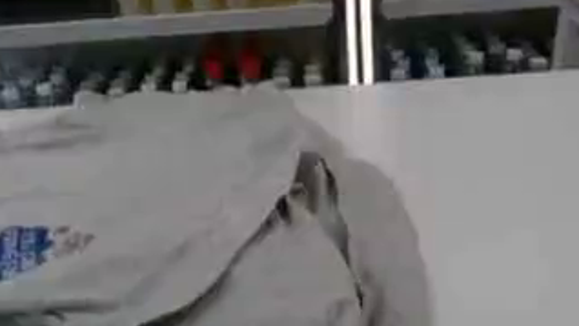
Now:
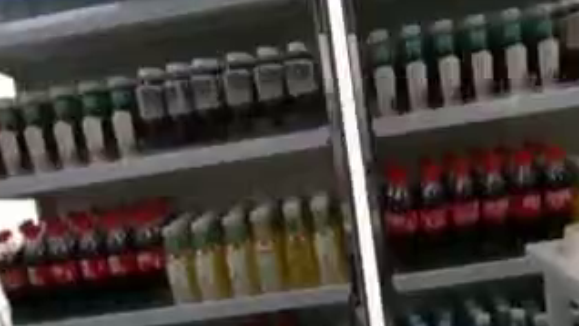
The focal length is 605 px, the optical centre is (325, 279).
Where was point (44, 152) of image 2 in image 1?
out of view
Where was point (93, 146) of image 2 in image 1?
out of view
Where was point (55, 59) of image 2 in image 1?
out of view
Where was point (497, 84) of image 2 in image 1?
out of view
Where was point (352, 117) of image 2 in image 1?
out of view
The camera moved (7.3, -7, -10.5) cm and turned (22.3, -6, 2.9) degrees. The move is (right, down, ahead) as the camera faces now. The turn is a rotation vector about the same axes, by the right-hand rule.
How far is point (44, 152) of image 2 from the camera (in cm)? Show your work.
In image 1: out of view, so can't triangulate
Depth ≈ 143.9 cm
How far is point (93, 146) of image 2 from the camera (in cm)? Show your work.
In image 1: out of view, so can't triangulate
Depth ≈ 142.5 cm
